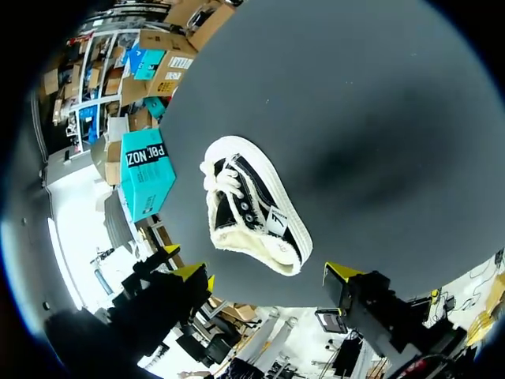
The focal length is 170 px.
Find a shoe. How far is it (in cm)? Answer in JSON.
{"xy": [254, 208], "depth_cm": 23.0}
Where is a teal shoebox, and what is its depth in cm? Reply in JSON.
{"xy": [147, 180], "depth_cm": 39.7}
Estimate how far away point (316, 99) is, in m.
0.19
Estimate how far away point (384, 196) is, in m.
0.18
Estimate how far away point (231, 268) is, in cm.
44.6
